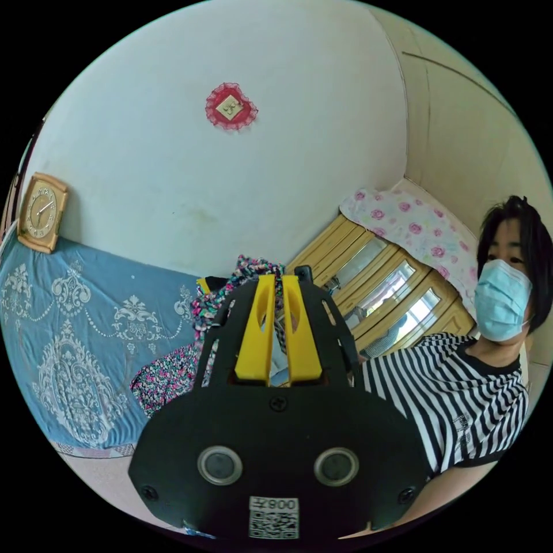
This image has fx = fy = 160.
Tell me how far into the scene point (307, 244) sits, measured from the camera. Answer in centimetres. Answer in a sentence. The depth is 239 cm.
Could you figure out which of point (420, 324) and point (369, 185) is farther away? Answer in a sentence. Point (369, 185) is the more distant one.
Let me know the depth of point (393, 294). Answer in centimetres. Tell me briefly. About 166 cm from the camera.
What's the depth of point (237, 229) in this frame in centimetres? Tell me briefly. Somewhere near 145 cm.
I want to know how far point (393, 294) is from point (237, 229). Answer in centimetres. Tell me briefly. Just about 190 cm.
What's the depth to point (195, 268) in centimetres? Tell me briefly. About 149 cm.
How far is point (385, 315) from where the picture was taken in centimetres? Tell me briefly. 169 cm.
